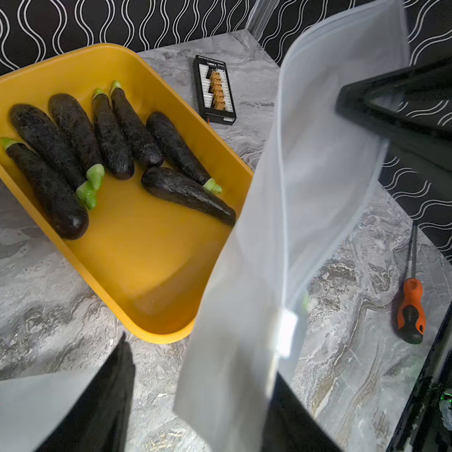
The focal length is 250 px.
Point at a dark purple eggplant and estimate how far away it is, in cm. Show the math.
Position in the image: (170, 185)
Endpoints: (143, 174), (233, 209)
Span in pixels = √((233 - 143)² + (209 - 174)²) = 97 px
Actual span ≈ 13.9 cm
Distance from the camera = focal length × actual span / span in pixels = 250 × 13.9 / 97 = 35.8 cm
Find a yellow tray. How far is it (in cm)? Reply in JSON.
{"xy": [145, 253], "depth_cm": 33.7}
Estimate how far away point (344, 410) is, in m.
0.337
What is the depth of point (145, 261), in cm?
33.3
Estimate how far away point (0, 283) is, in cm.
27.9
